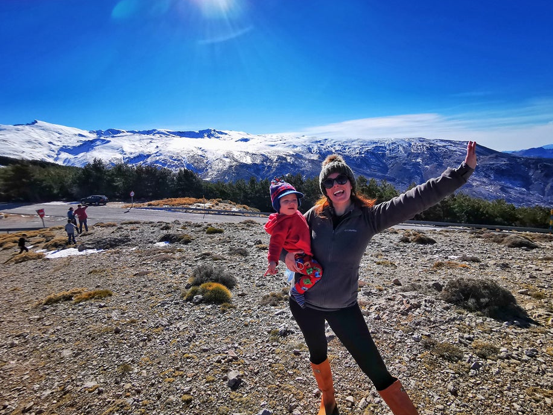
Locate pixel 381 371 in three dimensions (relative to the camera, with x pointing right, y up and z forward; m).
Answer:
(1.05, -1.63, 2.69)

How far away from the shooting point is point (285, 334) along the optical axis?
19.8ft

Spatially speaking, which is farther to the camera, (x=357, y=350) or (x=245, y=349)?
(x=245, y=349)

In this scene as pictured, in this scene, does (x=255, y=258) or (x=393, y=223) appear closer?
(x=393, y=223)

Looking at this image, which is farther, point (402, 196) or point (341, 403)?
point (341, 403)

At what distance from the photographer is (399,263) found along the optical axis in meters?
11.7

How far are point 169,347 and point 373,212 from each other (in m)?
5.34

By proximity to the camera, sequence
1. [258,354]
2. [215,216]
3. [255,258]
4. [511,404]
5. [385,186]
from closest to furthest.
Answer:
[511,404], [258,354], [255,258], [215,216], [385,186]

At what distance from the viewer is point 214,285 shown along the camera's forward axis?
28.0 ft

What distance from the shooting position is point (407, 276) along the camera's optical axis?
31.8ft

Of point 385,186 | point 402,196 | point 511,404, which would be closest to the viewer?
point 402,196

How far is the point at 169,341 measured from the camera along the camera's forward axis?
6011 mm

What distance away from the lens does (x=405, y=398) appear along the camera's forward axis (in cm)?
266

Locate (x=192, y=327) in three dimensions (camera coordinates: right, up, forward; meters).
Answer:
(-2.03, -2.90, 6.56)

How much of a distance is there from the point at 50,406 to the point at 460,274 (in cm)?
1136

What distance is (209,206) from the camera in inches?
1518

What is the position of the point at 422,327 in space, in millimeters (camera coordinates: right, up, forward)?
(3232, -2639, 5946)

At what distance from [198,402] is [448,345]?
4606 millimetres

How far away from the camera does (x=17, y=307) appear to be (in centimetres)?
870

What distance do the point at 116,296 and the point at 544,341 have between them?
11.0m

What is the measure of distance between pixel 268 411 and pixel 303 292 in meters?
2.23

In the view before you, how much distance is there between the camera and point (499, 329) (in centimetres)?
568

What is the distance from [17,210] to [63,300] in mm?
46902
